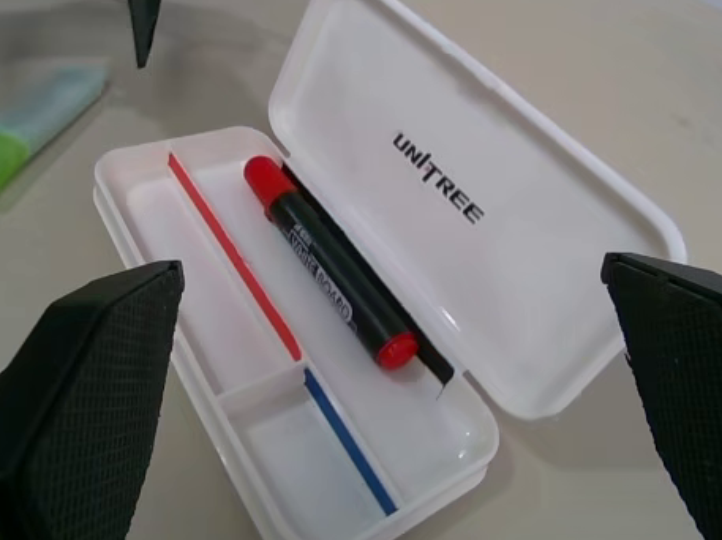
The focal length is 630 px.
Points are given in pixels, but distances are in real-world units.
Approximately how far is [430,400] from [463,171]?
0.295 ft

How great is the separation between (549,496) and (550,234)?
9.5 cm

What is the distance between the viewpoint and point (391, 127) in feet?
0.865

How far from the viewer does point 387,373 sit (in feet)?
0.827

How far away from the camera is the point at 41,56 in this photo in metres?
0.353

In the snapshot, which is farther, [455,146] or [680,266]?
[455,146]

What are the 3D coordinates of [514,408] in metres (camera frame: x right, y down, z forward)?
(0.055, 0.050, 0.231)

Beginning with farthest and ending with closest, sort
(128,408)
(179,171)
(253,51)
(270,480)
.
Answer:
1. (253,51)
2. (179,171)
3. (270,480)
4. (128,408)

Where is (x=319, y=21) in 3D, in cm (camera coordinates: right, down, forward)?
(-1.9, -11.5, 28.2)

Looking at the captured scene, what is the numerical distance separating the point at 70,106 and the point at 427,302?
21.2cm

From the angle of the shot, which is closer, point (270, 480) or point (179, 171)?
point (270, 480)

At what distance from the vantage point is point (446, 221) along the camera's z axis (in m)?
0.252

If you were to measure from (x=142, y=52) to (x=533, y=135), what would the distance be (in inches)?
7.85

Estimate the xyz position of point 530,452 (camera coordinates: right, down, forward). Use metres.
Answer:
(0.064, 0.069, 0.243)

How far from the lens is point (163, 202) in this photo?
29.0cm

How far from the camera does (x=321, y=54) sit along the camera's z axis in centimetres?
28.6

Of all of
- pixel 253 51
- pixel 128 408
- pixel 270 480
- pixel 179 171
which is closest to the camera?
pixel 128 408

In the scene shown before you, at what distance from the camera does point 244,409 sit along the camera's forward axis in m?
0.233

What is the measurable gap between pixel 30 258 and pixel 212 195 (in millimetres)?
85

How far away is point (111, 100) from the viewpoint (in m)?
0.338

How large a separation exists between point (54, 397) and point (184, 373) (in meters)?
0.178

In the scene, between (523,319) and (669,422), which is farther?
(523,319)

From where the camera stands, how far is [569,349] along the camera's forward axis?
0.223 metres
